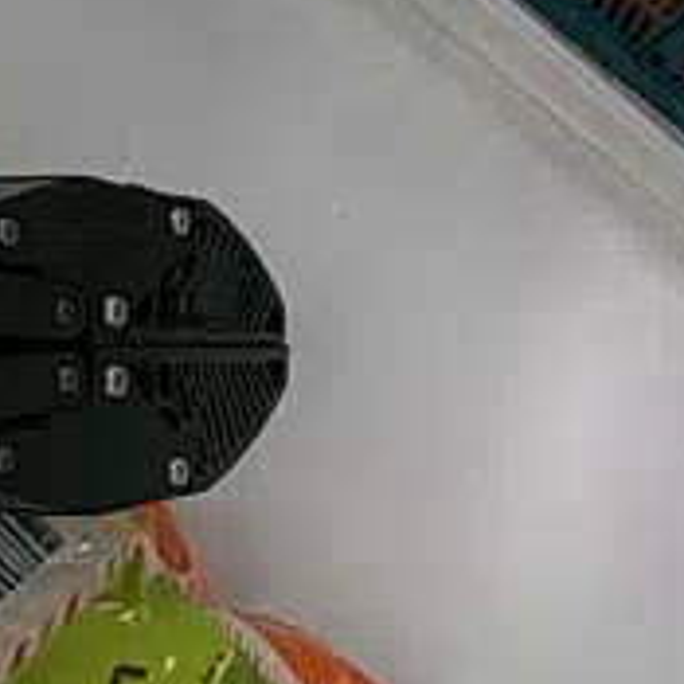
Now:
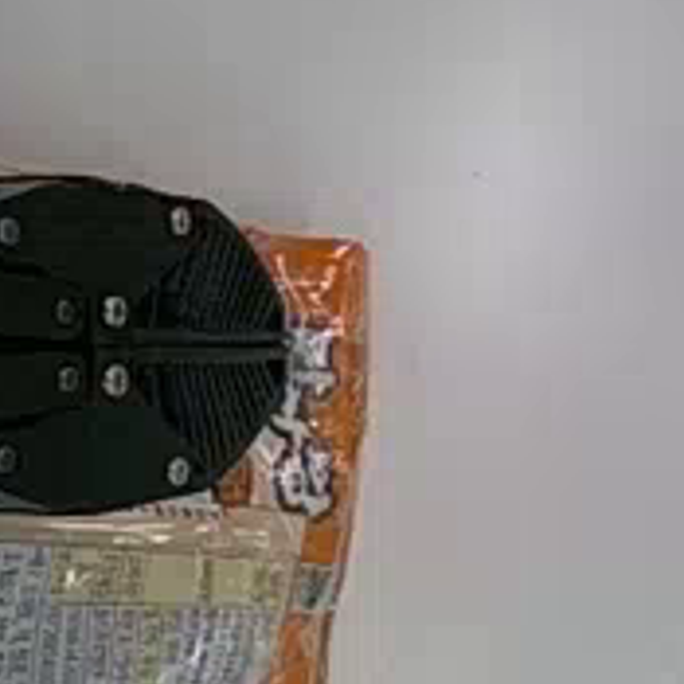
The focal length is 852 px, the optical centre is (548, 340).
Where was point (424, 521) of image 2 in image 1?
out of view
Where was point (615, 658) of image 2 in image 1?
out of view
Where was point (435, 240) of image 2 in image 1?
out of view
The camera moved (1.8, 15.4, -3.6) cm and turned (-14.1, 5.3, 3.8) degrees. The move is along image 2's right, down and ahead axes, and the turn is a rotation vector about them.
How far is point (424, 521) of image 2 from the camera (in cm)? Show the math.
In image 1: out of view, so can't triangulate
Depth ≈ 31.5 cm
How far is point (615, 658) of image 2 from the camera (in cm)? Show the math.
In image 1: out of view, so can't triangulate
Depth ≈ 37.1 cm
